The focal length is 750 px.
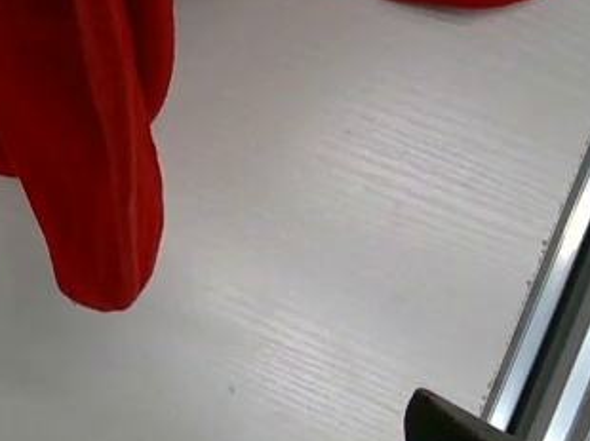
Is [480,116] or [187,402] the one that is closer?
[187,402]

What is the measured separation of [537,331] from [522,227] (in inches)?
1.75

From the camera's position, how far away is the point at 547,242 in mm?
331

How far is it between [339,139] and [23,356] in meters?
0.157

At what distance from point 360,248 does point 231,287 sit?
0.184 feet

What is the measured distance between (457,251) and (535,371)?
0.199ft

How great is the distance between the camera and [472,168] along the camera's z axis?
0.329 m

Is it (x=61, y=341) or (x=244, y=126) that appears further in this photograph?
(x=244, y=126)

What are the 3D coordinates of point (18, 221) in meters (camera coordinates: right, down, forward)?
(-0.111, 0.000, 0.290)

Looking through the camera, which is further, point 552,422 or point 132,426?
point 552,422

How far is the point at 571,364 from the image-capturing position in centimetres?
32.6

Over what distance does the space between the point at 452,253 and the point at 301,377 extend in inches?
3.21

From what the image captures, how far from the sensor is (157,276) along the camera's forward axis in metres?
0.297

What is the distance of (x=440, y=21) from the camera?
13.16 inches

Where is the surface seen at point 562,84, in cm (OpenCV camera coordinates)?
(11.1, -5.6, 34.1)

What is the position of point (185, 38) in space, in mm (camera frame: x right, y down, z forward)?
(-46, -74, 312)

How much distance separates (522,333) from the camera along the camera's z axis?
32.4 cm

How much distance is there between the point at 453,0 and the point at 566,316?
0.459ft

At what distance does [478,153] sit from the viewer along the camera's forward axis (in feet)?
1.084

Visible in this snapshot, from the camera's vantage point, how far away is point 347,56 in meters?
0.325

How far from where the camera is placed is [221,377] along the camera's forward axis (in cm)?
29.7
